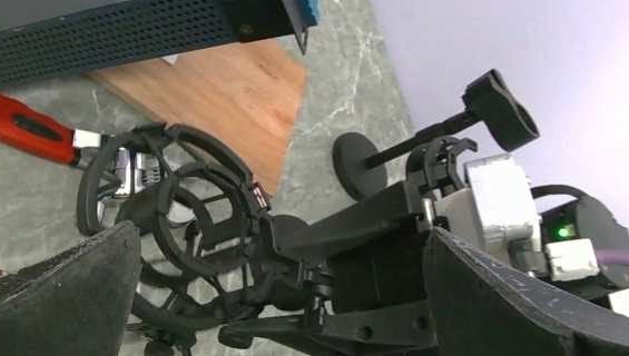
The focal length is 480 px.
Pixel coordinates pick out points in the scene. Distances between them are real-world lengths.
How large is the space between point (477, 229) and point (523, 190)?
0.03 metres

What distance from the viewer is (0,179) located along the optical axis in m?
0.36

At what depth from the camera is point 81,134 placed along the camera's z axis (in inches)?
15.34

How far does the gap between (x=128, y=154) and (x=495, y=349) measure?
37.8cm

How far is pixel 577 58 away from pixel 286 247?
670 mm

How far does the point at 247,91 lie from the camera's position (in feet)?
1.91

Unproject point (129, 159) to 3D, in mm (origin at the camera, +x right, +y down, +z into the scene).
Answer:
(-161, -16, 413)

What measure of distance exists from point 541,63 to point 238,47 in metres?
0.50

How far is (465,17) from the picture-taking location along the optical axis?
34.02 inches

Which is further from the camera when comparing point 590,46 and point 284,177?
point 590,46

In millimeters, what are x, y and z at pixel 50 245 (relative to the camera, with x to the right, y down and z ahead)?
(-209, 54, 374)

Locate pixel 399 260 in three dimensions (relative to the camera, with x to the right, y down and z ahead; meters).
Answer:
(0.048, 0.048, 0.277)

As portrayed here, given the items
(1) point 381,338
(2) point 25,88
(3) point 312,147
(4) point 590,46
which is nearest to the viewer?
(1) point 381,338

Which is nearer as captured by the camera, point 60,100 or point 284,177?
point 60,100

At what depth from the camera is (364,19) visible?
0.90 meters

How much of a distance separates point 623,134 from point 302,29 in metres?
0.65

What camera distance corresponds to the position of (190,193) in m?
0.45

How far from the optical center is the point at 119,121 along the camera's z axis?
17.91 inches

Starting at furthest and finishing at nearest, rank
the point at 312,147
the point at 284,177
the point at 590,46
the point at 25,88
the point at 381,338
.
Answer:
1. the point at 590,46
2. the point at 312,147
3. the point at 284,177
4. the point at 25,88
5. the point at 381,338

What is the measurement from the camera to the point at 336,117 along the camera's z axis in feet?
2.37

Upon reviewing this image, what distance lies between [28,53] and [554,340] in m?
0.32

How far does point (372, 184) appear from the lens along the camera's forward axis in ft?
2.32
